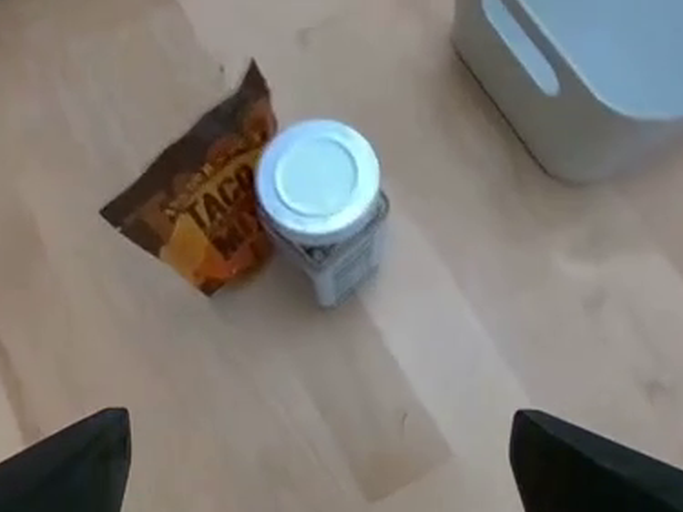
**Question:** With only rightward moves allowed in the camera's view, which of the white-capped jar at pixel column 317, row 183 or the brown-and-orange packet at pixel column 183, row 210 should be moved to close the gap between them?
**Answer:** the brown-and-orange packet

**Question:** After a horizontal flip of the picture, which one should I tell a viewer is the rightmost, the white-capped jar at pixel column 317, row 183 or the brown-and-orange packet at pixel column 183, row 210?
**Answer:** the brown-and-orange packet

